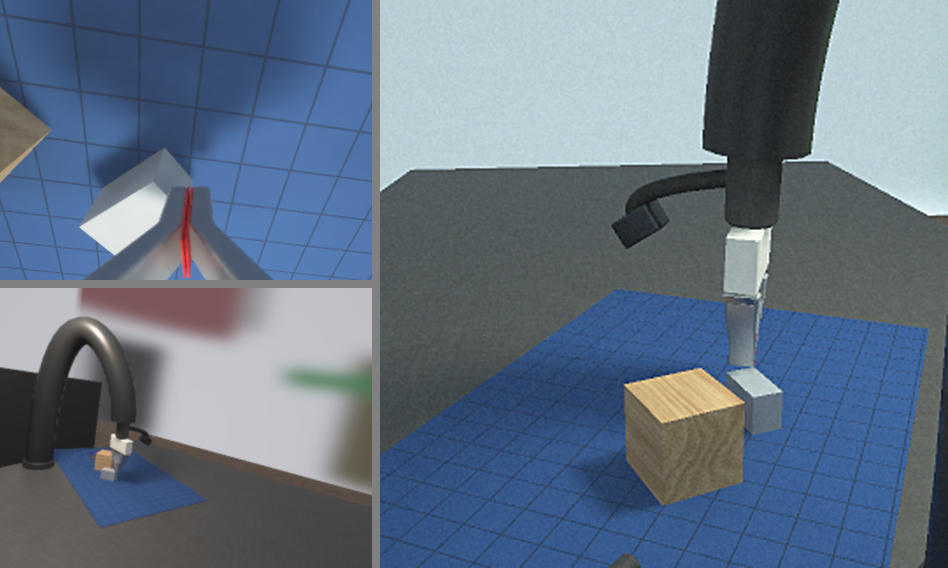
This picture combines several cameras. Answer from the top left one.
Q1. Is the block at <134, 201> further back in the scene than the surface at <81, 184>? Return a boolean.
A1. false

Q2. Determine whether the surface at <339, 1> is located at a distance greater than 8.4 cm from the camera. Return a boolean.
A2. true

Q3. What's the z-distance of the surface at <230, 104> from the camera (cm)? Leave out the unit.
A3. 13.3

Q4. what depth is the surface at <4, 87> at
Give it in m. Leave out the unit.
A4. 0.142

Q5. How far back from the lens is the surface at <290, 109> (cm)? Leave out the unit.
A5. 13.1

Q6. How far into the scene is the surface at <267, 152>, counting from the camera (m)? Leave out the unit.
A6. 0.142

